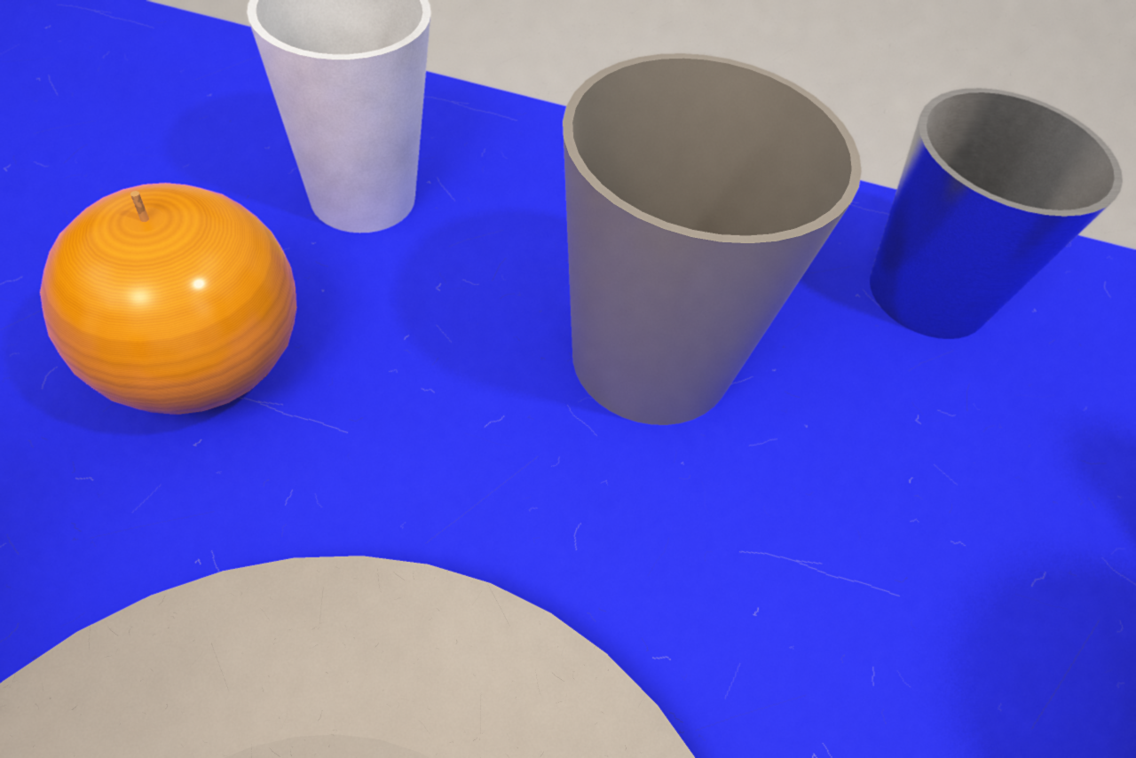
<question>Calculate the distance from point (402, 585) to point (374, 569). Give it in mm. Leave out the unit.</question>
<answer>10</answer>
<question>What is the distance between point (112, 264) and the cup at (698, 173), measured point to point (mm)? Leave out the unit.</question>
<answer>199</answer>
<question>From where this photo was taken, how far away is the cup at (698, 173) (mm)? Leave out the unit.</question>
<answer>317</answer>
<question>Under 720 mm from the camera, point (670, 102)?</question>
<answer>Yes</answer>
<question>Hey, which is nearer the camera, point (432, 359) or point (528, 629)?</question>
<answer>point (528, 629)</answer>
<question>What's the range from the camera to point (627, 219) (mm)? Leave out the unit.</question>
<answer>240</answer>
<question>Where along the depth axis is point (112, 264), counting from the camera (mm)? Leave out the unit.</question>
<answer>257</answer>
